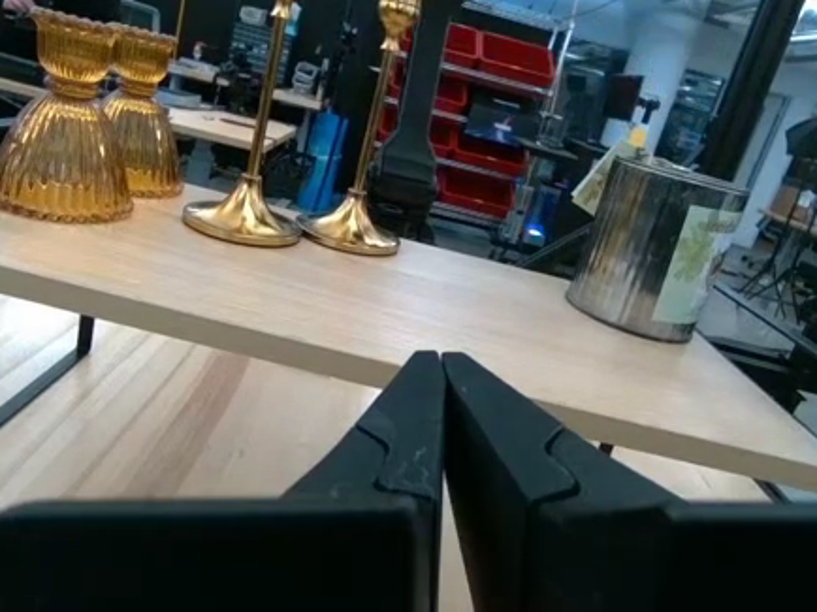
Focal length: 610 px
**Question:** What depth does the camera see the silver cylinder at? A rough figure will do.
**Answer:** 0.32 m

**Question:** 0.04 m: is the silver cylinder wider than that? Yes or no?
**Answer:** Yes

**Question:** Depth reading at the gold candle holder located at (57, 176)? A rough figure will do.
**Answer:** 0.29 m

